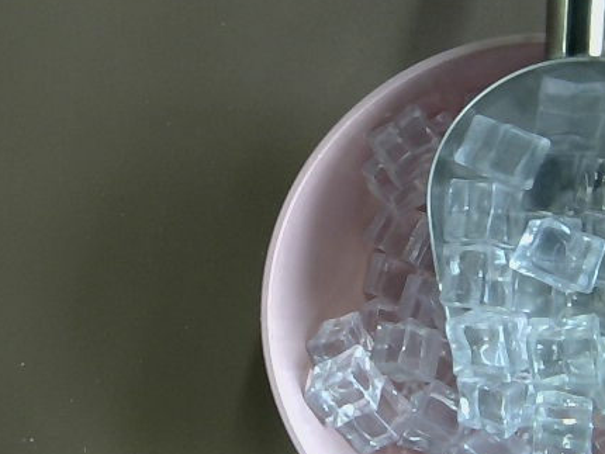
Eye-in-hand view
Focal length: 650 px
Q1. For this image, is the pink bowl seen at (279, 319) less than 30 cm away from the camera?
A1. Yes

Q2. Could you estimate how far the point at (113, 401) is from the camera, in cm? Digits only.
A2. 33.5

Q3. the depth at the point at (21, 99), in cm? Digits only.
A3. 34.5

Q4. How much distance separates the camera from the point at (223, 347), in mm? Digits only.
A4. 333

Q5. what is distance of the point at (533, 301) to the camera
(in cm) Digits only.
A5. 23.8

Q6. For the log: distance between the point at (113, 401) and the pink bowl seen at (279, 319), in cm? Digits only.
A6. 14.0

